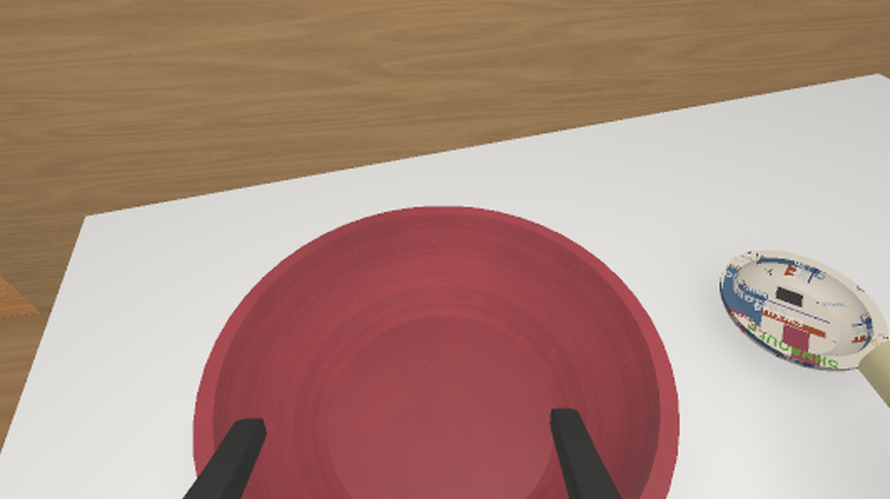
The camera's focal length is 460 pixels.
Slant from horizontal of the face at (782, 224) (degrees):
0
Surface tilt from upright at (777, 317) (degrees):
90
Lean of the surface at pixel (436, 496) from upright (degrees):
90
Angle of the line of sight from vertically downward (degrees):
44
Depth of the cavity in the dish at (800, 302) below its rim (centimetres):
0.9
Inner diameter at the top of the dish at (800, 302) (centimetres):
4.9
